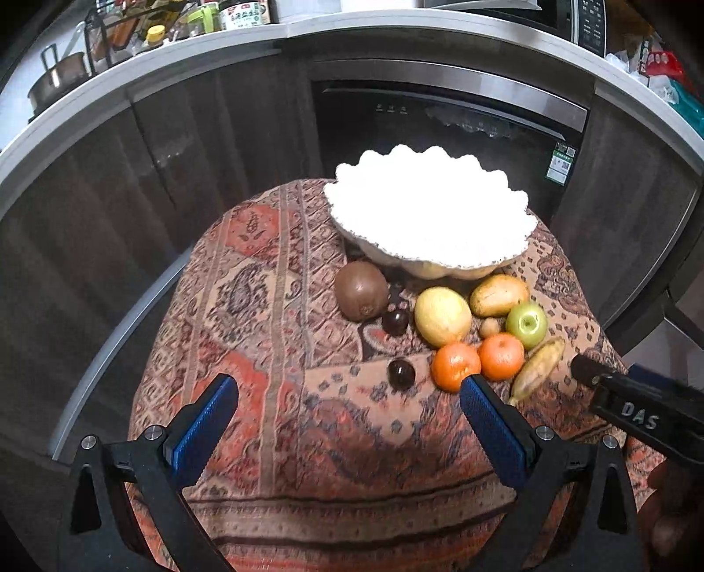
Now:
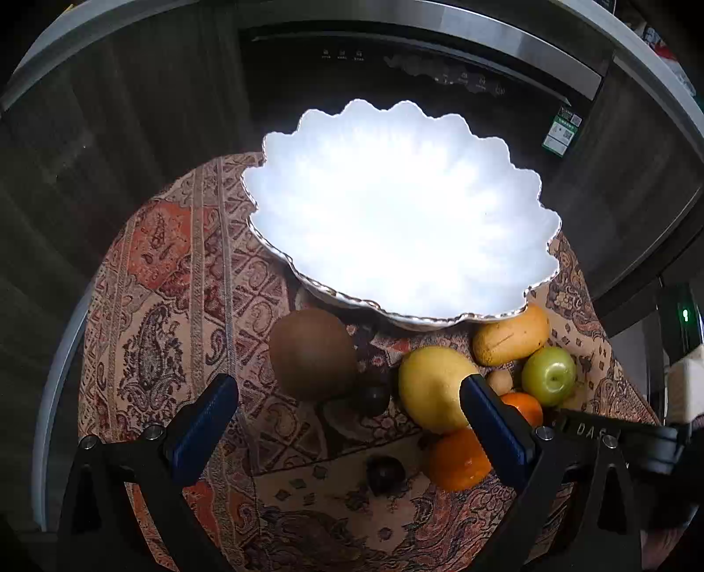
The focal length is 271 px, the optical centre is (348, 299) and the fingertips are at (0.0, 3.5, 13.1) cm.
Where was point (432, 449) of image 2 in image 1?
[435, 354]
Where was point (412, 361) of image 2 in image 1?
[424, 296]
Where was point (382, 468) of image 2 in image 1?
[399, 365]
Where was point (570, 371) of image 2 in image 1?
[541, 320]
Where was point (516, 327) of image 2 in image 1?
[499, 287]
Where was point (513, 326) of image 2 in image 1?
[496, 286]
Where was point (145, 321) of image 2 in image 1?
[240, 273]
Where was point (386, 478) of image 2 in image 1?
[402, 374]
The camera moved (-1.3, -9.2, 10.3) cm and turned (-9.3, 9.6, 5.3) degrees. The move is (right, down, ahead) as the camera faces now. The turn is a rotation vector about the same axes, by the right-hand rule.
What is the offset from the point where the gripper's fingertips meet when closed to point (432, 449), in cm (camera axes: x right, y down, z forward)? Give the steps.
In image 1: (435, 354)
Lens distortion: too large to triangulate
Estimated depth ≈ 15.0 cm
Right of the camera ≈ 5.5 cm
Down from the camera ≈ 9.7 cm
From the fingertips = (right, down, depth) - fingertips = (5.5, 9.7, 15.0) - (0.0, 3.5, 13.1) = (5.5, 6.2, 1.9) cm
Between the fingers? no
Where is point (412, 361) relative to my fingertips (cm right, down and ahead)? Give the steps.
In image 1: (424, 296)
Lens distortion: small
Corrected for the turn = (424, 296) rotated by (9.3, -9.6, -5.3) degrees = (375, 247)
Parallax in y = 247 - 361 = -114 px
Pixels from centre = 247 - 299 = -52 px
Depth = (focal length * move down - pixels from centre * move ahead) / parallax = (271 * (-9.2) - (-52) * 10.3) / (-114) = (-2493.2 - (-535.6)) / (-114) = -1957.6 / (-114) = 17.2 cm
Right of the camera ≈ 4.2 cm
Down from the camera ≈ 4.1 cm
From the fingertips = (right, down, depth) - fingertips = (4.2, 4.1, 17.2) - (0.0, 3.5, 13.1) = (4.2, 0.6, 4.1) cm
Between the fingers? no
